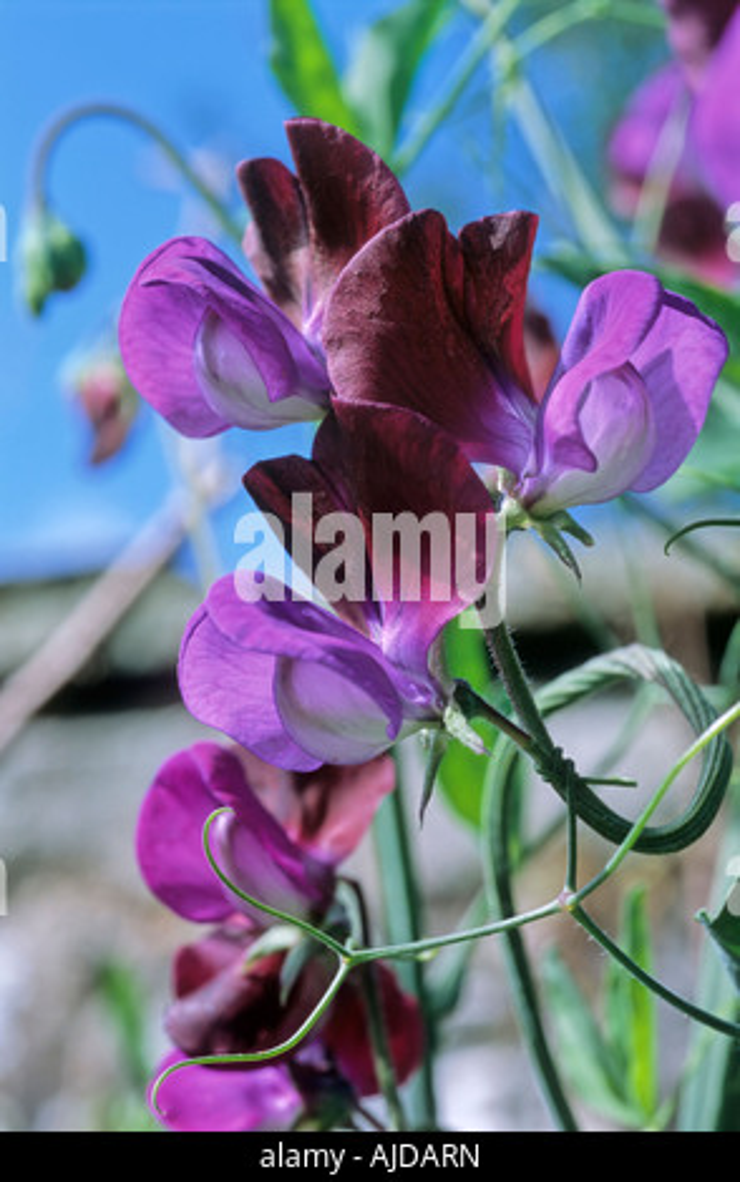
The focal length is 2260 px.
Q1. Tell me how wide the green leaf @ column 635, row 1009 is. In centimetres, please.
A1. approximately 0.7 centimeters

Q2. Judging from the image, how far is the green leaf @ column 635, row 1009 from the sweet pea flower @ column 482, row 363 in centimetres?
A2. approximately 12.8 centimeters

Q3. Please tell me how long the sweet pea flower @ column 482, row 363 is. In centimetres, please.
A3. approximately 3.7 centimeters

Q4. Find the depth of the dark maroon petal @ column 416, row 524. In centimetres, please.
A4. approximately 21.4 centimeters

